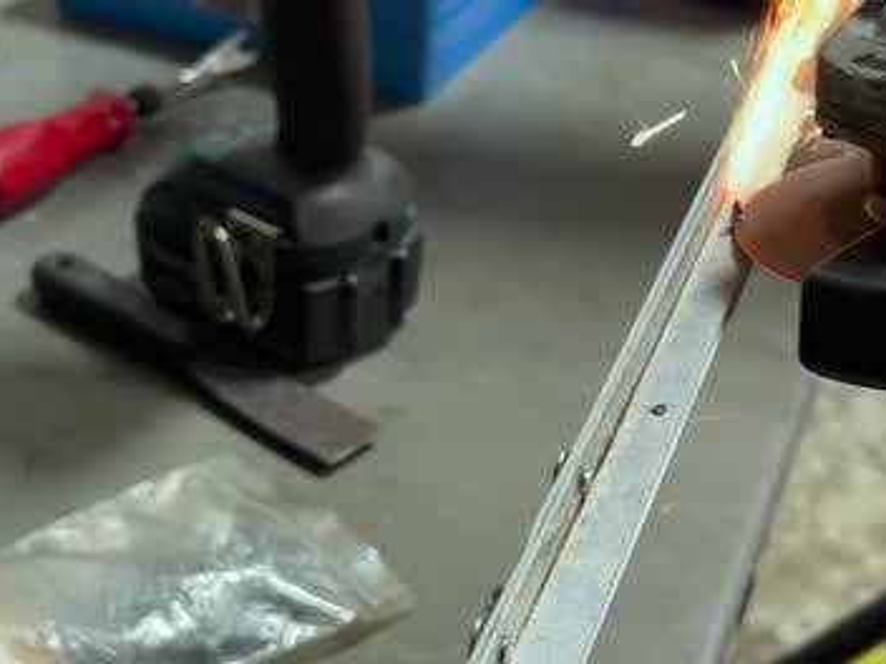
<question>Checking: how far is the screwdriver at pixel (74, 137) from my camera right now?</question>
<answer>Somewhere near 105.4 centimetres.</answer>
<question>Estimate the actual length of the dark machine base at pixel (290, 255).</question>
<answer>Somewhere around 11.2 centimetres.</answer>
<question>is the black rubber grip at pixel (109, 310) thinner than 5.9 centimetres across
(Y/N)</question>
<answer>Y</answer>
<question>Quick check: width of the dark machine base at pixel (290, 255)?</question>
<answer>I'd estimate 7.5 centimetres.</answer>
